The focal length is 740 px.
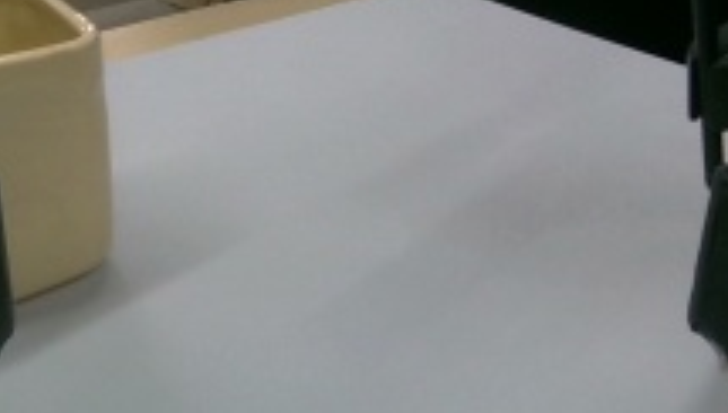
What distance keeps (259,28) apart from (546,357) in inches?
14.30

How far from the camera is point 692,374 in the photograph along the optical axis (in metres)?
0.32

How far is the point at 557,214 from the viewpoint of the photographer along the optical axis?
40.0cm

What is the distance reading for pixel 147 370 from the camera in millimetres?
275

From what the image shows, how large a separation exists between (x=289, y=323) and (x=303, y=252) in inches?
1.91

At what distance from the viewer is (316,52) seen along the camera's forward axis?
1.785ft

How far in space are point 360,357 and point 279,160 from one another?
0.15 m

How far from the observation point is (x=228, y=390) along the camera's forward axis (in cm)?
27.3

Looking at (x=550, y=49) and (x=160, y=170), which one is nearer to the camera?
(x=160, y=170)

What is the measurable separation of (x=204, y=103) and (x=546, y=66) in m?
0.27

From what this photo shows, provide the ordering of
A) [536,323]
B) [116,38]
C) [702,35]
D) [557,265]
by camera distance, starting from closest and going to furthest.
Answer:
[702,35] → [536,323] → [557,265] → [116,38]

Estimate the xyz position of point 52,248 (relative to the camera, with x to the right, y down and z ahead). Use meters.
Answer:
(-0.126, 0.017, 0.286)

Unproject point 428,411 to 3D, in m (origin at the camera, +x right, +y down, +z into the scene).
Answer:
(0.022, 0.075, 0.280)

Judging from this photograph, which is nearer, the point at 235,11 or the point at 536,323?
the point at 536,323

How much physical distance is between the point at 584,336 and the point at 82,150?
22.0cm

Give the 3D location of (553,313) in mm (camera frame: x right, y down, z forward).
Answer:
(81, 46, 336)

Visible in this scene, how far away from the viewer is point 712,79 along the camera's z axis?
0.734 feet

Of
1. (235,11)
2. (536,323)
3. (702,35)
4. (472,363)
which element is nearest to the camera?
(702,35)

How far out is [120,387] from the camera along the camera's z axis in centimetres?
26.6

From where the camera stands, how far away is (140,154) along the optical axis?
1.308ft

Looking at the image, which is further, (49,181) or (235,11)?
(235,11)

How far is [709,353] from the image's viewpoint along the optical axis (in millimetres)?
328

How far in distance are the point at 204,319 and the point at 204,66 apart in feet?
0.83
